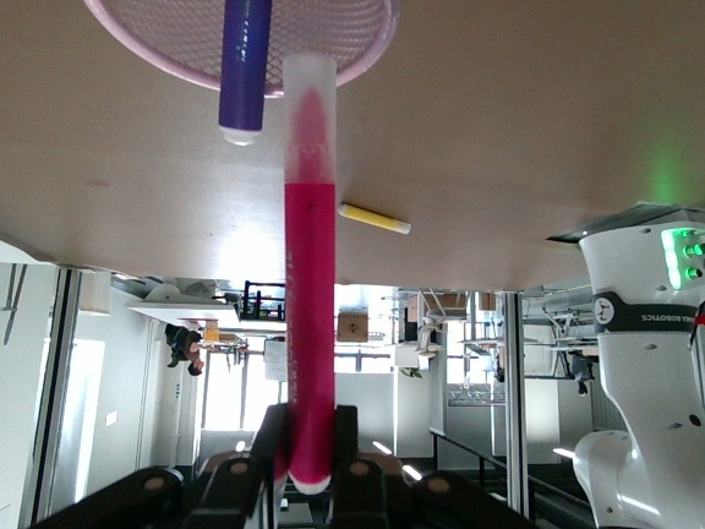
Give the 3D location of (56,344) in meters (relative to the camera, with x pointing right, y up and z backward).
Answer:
(-0.659, -0.179, -1.039)

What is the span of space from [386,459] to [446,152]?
361 millimetres

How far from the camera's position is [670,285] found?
595 mm

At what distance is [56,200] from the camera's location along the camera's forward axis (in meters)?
0.609

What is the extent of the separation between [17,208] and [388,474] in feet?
2.384

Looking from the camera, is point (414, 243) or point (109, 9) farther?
point (414, 243)

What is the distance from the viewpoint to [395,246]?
0.826 m

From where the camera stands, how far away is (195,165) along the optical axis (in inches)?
19.06

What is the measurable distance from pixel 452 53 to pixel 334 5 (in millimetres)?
157

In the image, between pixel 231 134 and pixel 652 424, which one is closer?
pixel 231 134

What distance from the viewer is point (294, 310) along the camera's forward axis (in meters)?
0.136

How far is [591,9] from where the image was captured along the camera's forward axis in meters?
0.256

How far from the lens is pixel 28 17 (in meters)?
0.271

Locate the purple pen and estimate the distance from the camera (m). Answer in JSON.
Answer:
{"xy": [245, 53], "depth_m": 0.151}

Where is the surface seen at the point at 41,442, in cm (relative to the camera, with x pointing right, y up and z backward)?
(-67.2, -38.4, -100.5)

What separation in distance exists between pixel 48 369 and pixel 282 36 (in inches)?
44.23

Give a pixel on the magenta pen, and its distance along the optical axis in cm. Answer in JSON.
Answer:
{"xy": [310, 309], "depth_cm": 13.4}

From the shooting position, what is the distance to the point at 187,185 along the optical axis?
0.543 meters

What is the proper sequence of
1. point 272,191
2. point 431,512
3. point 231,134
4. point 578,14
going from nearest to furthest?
point 431,512, point 231,134, point 578,14, point 272,191
